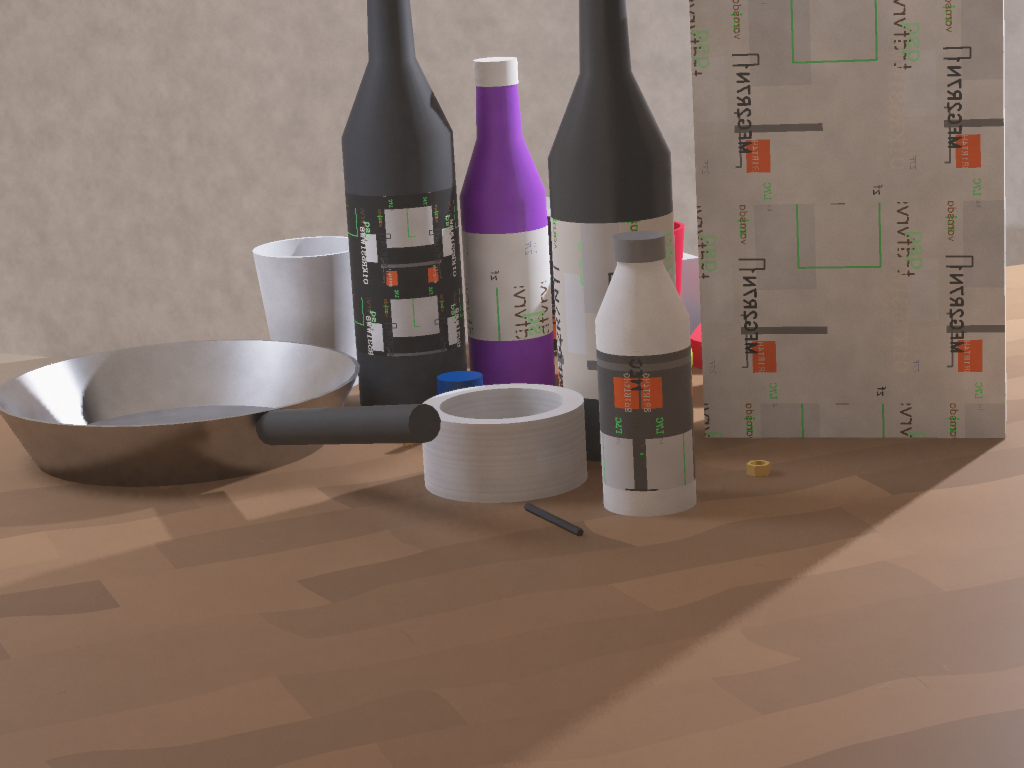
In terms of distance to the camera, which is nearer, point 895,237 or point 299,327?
point 895,237

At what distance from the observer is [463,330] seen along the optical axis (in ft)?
5.38

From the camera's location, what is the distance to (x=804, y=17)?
1438 mm

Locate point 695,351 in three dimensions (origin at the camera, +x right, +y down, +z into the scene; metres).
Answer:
(0.132, -0.023, 1.704)

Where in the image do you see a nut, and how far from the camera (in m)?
(758,468), 1.421 m

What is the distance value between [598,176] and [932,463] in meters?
0.27

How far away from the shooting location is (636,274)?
1.33 metres

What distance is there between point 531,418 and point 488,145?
0.966 feet

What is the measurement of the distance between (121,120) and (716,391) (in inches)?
176.40

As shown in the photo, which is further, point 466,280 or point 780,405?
point 466,280

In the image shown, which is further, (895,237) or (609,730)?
(895,237)

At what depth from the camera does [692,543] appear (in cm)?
130.1

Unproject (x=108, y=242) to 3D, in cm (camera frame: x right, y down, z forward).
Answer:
(-100.5, -35.2, 591.2)

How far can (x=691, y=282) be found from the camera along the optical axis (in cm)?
180.4

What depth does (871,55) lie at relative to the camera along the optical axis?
1.44 m

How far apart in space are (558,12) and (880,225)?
12.366 feet

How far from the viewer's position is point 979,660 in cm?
110.3

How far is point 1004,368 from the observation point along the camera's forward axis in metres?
1.46
